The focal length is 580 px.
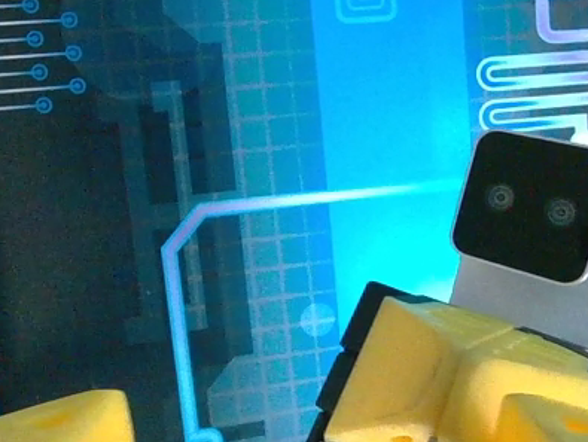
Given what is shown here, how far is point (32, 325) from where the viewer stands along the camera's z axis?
2.221 ft

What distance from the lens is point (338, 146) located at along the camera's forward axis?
0.71 meters

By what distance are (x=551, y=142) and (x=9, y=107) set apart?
0.63 meters

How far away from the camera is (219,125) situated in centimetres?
68.6

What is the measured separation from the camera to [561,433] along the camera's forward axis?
7.5 centimetres

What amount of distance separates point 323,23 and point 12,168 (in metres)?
0.40

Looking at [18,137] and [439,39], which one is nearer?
[18,137]

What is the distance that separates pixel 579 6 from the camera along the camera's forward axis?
733 millimetres

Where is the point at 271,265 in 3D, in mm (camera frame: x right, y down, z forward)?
(-27, 54, 714)

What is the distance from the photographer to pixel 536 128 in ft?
2.44

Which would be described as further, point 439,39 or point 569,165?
point 439,39

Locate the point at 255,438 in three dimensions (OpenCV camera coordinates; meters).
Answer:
(-0.048, 0.274, 0.736)

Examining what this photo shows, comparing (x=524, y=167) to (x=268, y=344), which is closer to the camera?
(x=524, y=167)

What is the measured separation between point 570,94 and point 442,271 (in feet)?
0.94

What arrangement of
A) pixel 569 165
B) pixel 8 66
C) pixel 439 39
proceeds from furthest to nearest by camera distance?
1. pixel 439 39
2. pixel 8 66
3. pixel 569 165

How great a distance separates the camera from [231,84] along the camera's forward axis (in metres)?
0.68

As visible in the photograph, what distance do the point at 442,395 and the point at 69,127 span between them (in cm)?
64.5

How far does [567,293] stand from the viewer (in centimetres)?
17.9

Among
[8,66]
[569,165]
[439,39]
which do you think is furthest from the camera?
[439,39]

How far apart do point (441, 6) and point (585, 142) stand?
0.866ft

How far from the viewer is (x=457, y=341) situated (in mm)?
101

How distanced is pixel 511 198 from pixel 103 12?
1.962ft

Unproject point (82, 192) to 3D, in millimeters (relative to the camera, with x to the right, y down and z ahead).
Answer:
(-243, -33, 670)
